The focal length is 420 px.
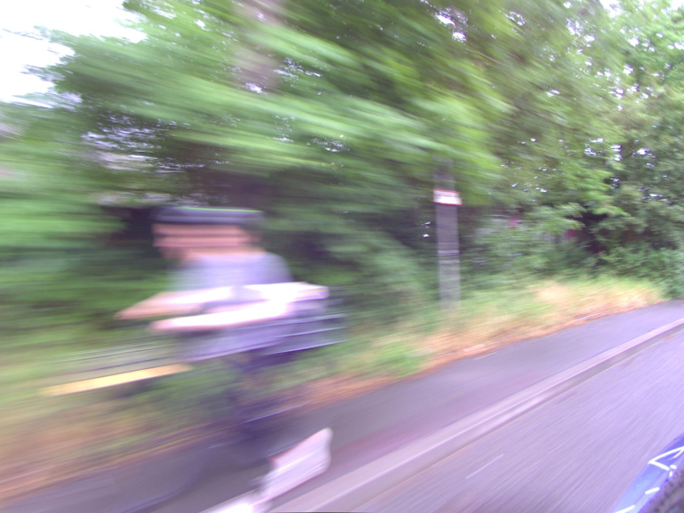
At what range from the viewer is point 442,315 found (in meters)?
6.49

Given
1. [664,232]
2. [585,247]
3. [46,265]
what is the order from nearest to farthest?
1. [46,265]
2. [664,232]
3. [585,247]

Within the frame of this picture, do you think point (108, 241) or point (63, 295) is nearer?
point (63, 295)

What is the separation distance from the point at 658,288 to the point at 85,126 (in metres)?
14.3

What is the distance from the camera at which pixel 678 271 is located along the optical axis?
13.2 metres

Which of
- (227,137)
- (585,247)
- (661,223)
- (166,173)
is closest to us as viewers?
(227,137)

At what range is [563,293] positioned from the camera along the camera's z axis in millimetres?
9647

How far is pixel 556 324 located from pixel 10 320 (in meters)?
8.09

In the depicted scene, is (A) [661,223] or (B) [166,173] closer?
(B) [166,173]

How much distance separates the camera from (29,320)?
154 inches

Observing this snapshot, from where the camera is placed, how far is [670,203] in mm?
13067

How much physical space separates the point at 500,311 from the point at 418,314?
1723 mm

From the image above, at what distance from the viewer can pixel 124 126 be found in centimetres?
396

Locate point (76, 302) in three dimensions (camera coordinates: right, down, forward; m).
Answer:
(-2.83, 0.47, 4.41)

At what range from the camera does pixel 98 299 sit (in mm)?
4022

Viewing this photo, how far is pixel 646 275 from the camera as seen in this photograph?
44.5 feet

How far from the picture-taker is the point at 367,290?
217 inches

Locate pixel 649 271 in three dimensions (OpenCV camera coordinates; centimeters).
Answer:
(958, 44, 1374)

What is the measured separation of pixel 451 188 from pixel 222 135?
404 cm

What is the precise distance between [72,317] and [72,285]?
0.43 m

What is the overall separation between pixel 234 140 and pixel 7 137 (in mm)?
3378

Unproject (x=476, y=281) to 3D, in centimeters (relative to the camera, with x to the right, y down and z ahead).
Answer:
(264, 46, 847)
